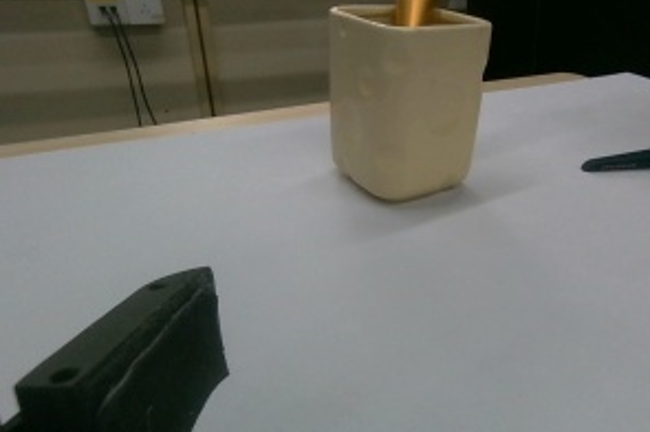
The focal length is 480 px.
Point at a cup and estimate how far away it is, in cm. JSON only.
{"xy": [408, 95], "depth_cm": 27.3}
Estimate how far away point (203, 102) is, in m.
1.408
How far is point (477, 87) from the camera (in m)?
0.299
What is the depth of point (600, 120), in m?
0.496
